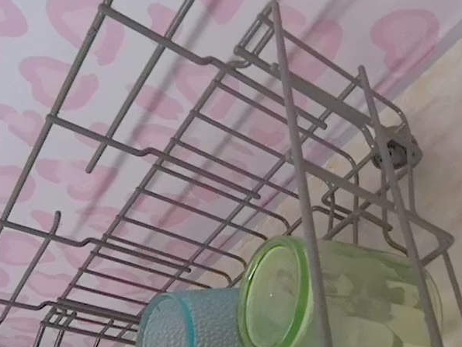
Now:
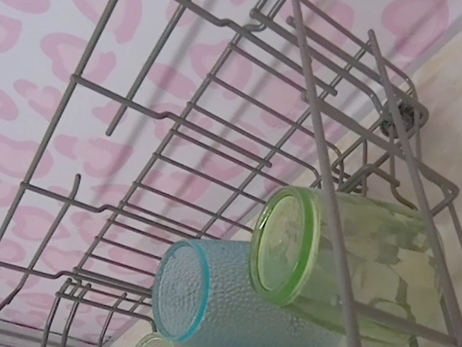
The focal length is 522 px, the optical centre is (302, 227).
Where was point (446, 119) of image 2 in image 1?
[441, 138]
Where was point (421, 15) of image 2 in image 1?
[411, 31]
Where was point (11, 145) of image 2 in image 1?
out of view
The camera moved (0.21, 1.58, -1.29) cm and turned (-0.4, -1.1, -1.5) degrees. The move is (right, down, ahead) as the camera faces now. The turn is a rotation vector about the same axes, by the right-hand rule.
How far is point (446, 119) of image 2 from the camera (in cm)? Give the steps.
Same point in image 1: (441, 138)
Lens distortion: small, but non-square pixels can throw off triangulation
Depth by eye ≈ 41.2 cm
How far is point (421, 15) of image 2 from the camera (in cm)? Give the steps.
Same point in image 1: (411, 31)
Lens distortion: small, but non-square pixels can throw off triangulation
Depth by eye ≈ 46.4 cm
